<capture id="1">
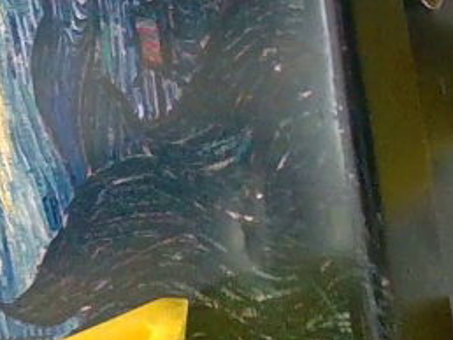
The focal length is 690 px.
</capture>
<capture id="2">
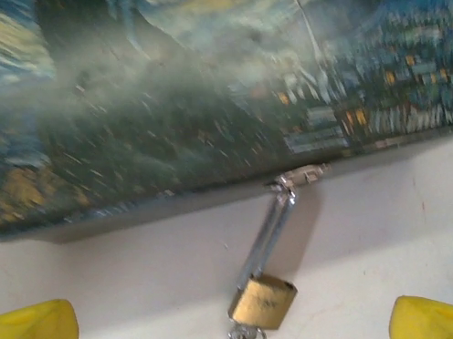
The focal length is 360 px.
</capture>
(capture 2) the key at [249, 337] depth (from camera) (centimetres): 19.6
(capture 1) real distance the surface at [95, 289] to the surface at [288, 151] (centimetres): 4.1
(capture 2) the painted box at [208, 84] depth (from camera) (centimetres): 13.5
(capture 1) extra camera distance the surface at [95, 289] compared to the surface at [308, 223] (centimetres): 2.6
